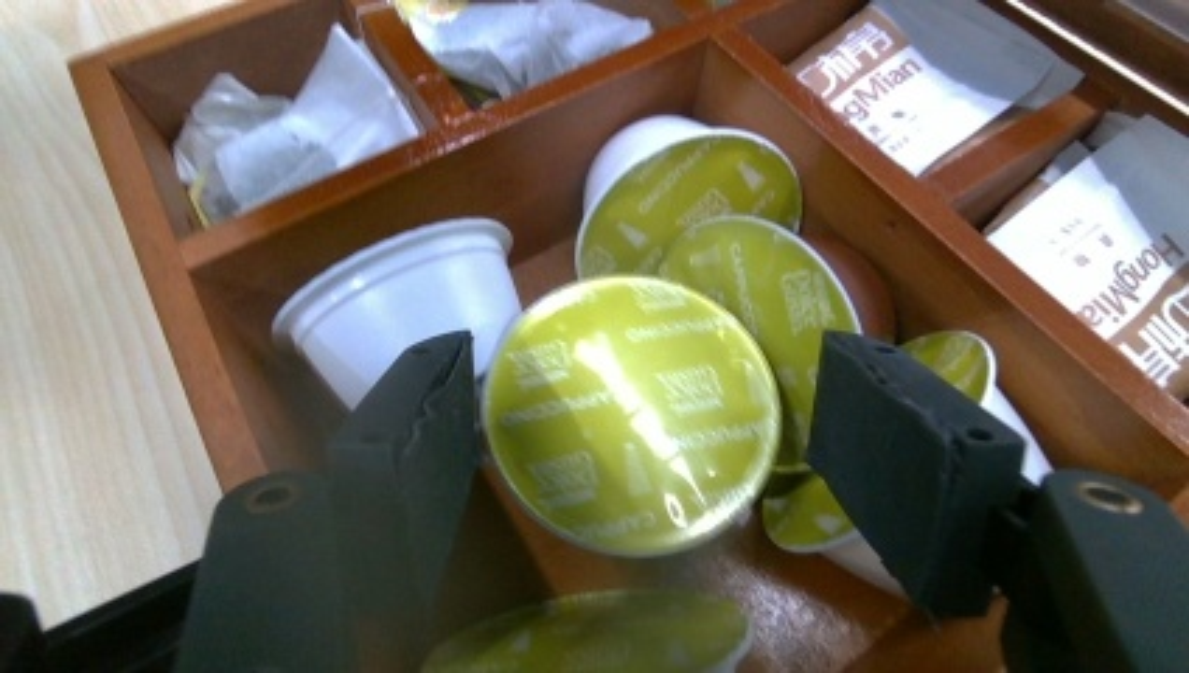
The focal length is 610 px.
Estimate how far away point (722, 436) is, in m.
0.107
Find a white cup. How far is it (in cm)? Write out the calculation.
Position in the image: (399, 287)
Opposite edges: (281, 344), (515, 283)
Apparent span = sqrt((515 - 281)^2 + (344 - 283)^2) = 242 px
True span: about 4.6 cm
Distance from the camera = focal length * true span / apparent span = 610 * 4.6 / 242 = 11.6 cm
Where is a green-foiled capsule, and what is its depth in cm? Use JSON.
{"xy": [618, 351], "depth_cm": 11.3}
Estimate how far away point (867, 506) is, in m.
0.078
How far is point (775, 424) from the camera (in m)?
0.110
